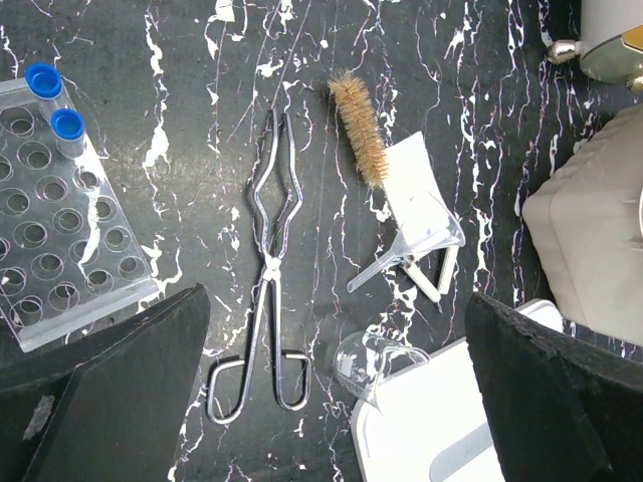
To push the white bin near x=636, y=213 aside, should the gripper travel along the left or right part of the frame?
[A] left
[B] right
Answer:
B
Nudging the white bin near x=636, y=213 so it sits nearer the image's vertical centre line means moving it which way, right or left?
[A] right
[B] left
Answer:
B
